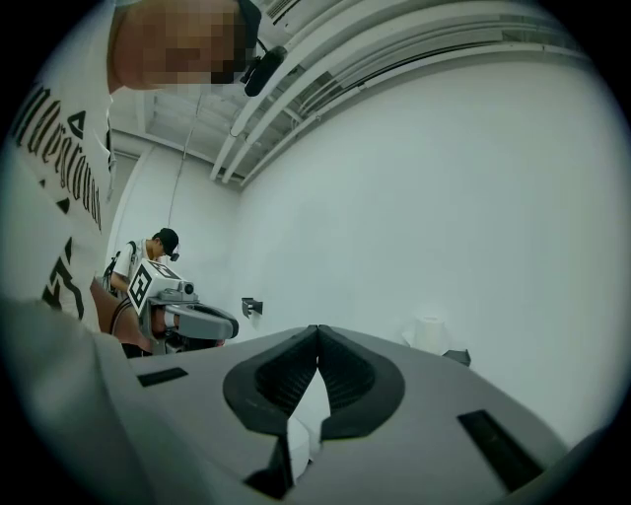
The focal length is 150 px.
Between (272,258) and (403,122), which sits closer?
(403,122)

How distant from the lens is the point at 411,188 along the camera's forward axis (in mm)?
487

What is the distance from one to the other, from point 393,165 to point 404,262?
16.49 inches

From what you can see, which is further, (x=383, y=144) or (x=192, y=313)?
(x=383, y=144)

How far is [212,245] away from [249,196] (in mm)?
781

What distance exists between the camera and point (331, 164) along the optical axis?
81.2 centimetres

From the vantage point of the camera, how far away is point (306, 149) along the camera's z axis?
104.3 cm

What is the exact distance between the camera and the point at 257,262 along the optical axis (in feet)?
3.83

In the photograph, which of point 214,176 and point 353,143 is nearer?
point 353,143

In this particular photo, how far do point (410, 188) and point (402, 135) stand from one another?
0.993 feet

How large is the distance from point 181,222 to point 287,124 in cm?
169.3

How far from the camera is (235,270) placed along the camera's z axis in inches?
59.92

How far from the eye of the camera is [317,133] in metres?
0.99

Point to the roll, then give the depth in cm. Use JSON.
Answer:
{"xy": [430, 332], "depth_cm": 34.9}

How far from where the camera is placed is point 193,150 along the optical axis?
1383mm

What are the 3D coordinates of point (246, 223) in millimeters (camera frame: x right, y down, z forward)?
(-781, -305, 1539)

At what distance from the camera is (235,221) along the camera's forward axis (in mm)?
1915

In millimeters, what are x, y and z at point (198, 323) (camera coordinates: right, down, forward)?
(-146, 88, 143)
